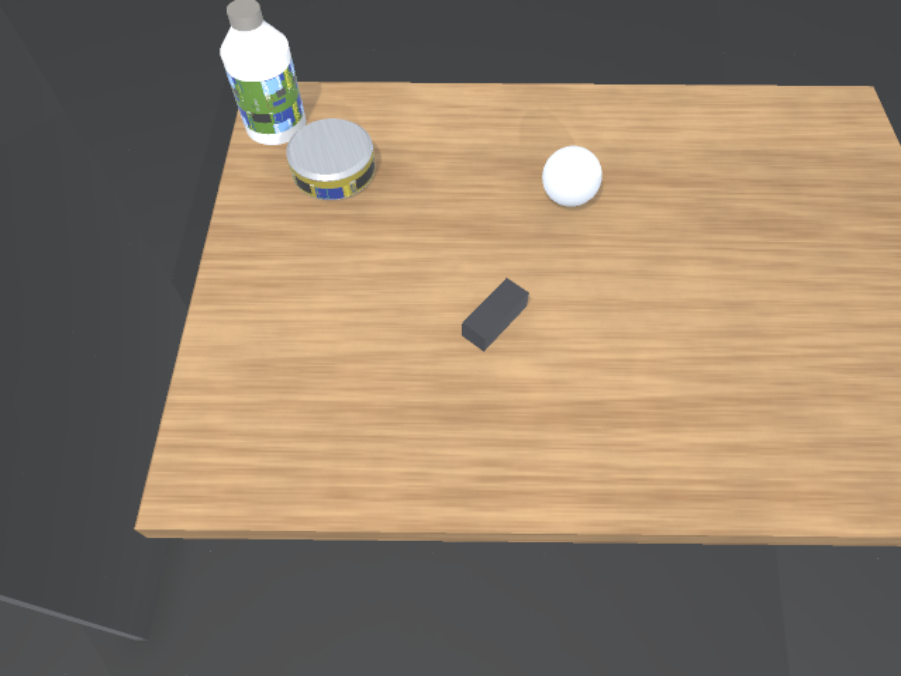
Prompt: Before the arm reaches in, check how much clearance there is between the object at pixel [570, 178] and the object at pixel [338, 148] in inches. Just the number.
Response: 7

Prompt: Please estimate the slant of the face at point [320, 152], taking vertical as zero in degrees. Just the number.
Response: 90

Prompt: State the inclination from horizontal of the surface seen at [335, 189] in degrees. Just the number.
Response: 90

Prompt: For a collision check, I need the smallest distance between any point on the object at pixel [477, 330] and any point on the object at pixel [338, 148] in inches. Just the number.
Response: 7

